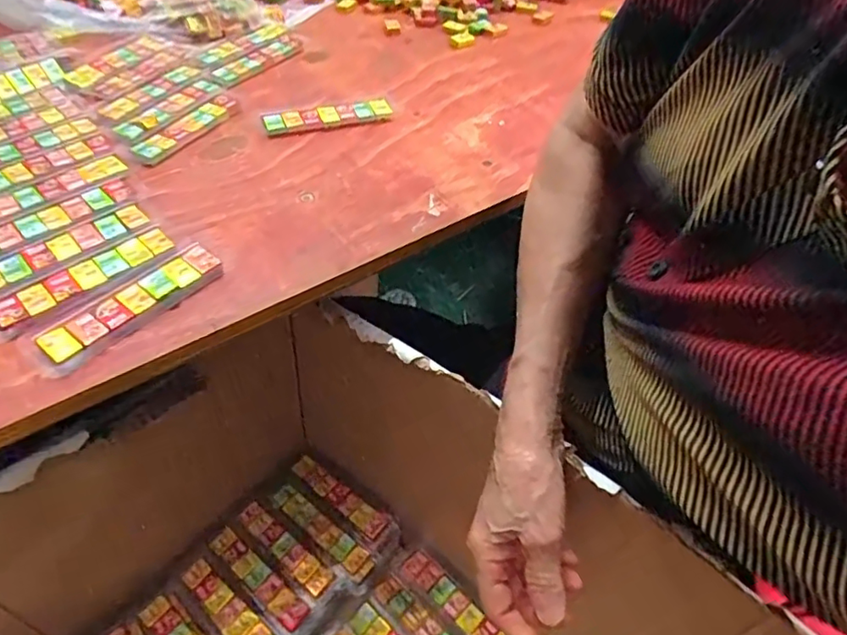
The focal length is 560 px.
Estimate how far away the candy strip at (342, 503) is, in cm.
60.1
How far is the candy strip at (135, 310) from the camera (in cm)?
35.9
